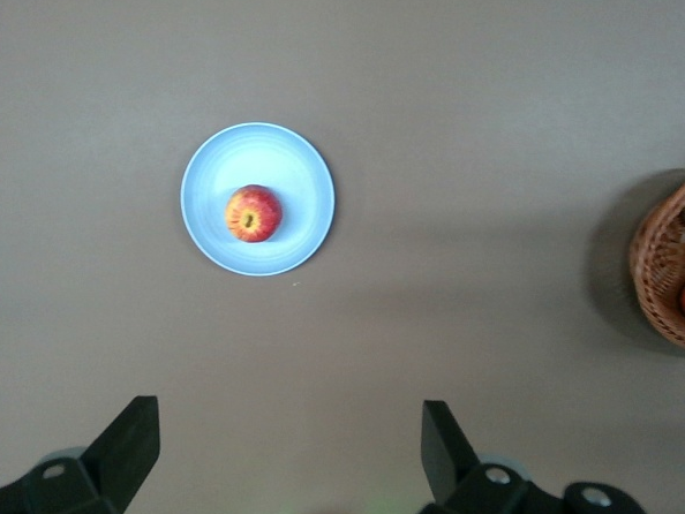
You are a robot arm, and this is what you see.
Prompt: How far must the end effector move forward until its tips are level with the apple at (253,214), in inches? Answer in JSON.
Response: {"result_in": 15.4}

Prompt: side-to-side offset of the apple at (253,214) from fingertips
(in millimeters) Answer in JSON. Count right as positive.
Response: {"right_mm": -72}

